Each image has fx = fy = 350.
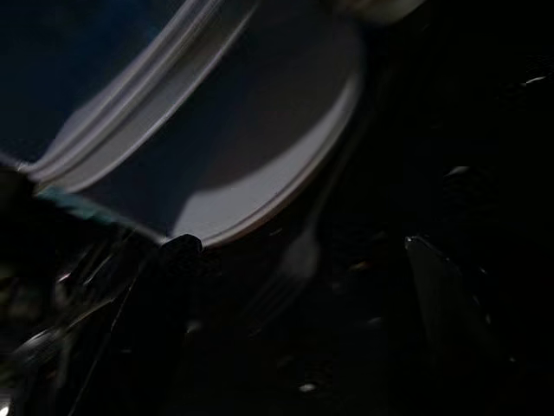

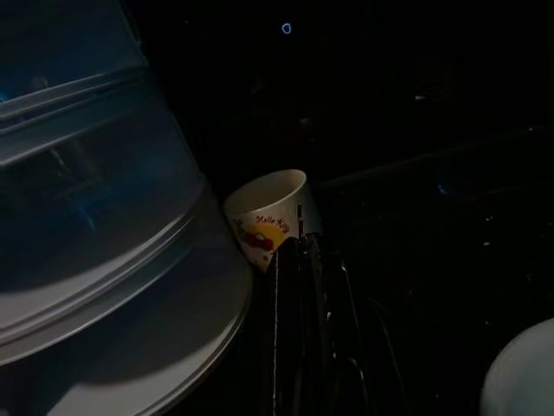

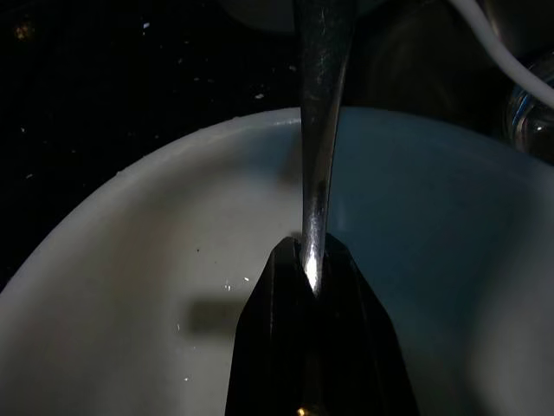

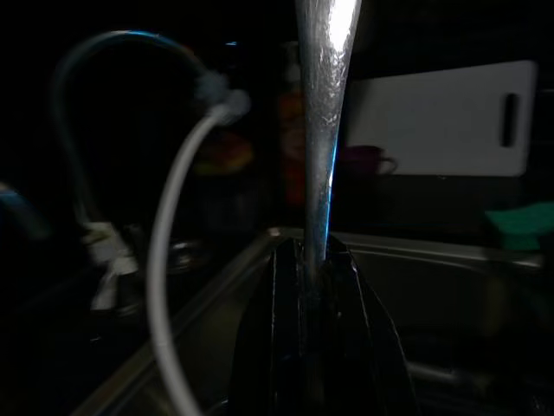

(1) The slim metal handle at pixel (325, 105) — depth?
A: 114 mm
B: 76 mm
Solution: B
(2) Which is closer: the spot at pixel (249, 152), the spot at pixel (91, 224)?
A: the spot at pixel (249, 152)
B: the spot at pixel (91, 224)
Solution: B
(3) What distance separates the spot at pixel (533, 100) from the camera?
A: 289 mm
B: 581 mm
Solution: B
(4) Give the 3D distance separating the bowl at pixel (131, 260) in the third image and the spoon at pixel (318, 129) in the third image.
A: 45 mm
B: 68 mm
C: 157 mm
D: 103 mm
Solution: B
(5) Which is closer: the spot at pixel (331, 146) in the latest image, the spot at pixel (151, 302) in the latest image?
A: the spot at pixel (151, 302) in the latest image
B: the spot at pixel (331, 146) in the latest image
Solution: B
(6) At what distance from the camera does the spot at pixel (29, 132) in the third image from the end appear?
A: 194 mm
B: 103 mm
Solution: A
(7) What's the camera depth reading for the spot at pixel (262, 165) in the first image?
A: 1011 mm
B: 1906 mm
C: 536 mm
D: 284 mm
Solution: D
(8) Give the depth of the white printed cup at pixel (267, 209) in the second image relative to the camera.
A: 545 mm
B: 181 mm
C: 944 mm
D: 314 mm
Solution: D
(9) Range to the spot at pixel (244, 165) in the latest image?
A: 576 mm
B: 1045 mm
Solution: A
